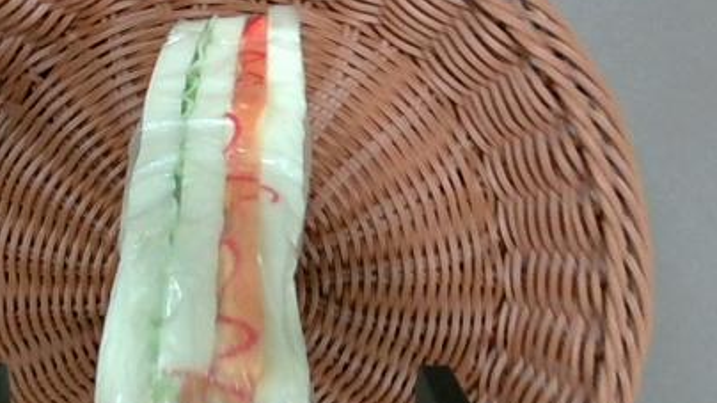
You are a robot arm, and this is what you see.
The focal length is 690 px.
Calculate the tool-frame translation, excluding approach, that aligns the gripper with the wrapped triangular sandwich.
A) left by 0 centimeters and down by 2 centimeters
B) left by 0 centimeters and up by 2 centimeters
B
Moving forward 2 centimeters along where it's aimed, does the hand stay short of the wrapped triangular sandwich?
A) No
B) Yes
A
